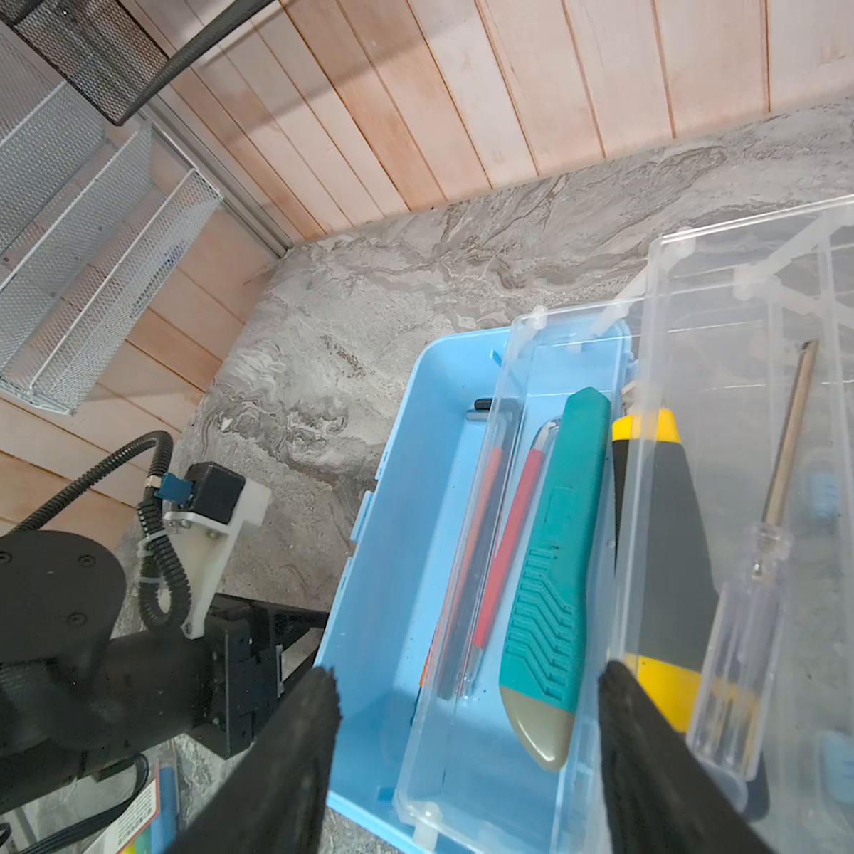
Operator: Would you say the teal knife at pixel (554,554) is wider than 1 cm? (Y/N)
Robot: Y
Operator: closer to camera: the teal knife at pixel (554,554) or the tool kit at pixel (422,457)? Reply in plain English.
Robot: Comparing how far the teal knife at pixel (554,554) and the tool kit at pixel (422,457) are from the camera, the nearer is the teal knife.
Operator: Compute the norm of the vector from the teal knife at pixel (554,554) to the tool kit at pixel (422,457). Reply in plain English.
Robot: distance from the teal knife at pixel (554,554) to the tool kit at pixel (422,457) is roughly 156 mm
